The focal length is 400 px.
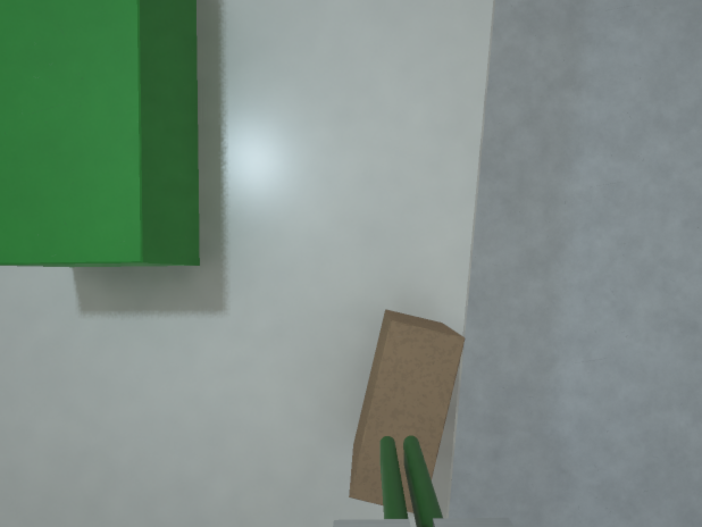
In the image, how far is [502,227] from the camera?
0.90 m

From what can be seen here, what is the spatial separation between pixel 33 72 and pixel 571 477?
1102mm

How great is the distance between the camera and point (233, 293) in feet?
0.94

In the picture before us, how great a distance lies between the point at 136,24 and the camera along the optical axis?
217mm

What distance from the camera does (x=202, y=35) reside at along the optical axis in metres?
0.29

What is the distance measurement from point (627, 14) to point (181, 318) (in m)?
1.13

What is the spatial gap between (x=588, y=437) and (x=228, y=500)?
2.924 feet

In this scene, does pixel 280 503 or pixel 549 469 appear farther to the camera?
pixel 549 469

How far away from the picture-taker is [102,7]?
21.8 centimetres

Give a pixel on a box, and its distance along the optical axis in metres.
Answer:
(404, 398), 0.211 metres

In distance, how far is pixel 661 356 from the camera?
0.88 meters

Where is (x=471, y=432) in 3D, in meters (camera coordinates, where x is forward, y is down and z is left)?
(0.893, 0.381, -0.273)

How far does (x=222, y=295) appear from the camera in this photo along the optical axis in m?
0.29

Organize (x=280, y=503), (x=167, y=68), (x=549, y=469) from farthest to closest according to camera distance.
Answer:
(x=549, y=469), (x=280, y=503), (x=167, y=68)

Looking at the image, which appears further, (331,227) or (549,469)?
(549,469)

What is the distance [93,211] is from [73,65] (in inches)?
3.05

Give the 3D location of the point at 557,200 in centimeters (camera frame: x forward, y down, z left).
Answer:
(89.9, -14.1, -46.2)

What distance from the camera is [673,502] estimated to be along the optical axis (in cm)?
87.1
